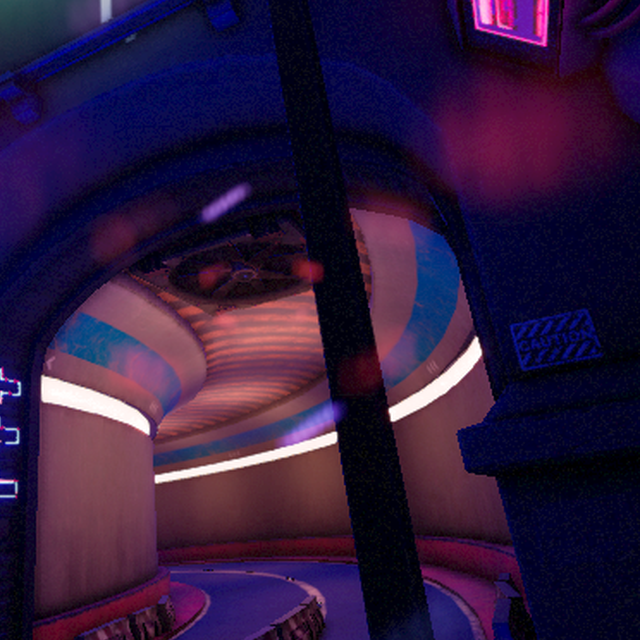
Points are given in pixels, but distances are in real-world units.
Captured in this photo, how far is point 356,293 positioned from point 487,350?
8005mm

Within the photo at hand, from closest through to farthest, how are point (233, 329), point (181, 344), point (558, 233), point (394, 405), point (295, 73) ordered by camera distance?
point (295, 73) → point (558, 233) → point (181, 344) → point (233, 329) → point (394, 405)

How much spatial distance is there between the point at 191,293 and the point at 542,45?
47.7 ft

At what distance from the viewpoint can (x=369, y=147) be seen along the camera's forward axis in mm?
11615

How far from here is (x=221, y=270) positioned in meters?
18.3

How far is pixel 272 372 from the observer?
119ft

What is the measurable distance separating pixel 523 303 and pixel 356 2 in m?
6.01

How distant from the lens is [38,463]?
54.4 feet

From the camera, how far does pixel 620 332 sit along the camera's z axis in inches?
272

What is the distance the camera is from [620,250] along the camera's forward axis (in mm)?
7142

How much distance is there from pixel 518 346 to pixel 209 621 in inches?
730

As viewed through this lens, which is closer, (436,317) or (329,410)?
(436,317)

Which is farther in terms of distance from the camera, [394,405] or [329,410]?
[329,410]

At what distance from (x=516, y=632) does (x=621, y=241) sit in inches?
355

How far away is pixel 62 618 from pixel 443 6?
58.8 ft

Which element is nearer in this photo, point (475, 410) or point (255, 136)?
point (255, 136)

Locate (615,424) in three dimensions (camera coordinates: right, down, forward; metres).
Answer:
(2.98, 1.05, 6.06)

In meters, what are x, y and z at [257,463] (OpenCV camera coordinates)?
(-5.91, 12.86, 49.85)

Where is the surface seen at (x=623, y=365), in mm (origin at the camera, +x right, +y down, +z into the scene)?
(3420, 501, 6746)

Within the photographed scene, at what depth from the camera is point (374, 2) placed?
9.32 m

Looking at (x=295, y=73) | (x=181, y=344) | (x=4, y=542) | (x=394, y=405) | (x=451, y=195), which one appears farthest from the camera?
(x=394, y=405)

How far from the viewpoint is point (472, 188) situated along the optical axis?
7.94 metres

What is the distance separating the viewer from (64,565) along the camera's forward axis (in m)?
16.9
